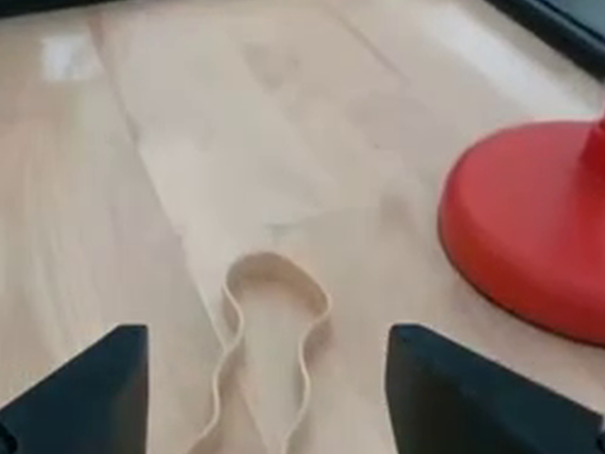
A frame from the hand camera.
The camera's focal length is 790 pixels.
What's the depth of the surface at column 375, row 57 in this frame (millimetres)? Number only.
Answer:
549
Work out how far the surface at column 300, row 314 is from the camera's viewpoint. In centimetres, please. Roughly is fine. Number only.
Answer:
36
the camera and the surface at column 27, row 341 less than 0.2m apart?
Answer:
nope
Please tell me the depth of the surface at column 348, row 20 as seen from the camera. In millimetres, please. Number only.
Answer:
591
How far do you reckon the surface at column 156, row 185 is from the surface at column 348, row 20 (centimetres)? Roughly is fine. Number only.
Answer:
24
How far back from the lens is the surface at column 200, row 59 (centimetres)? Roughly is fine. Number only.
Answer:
54
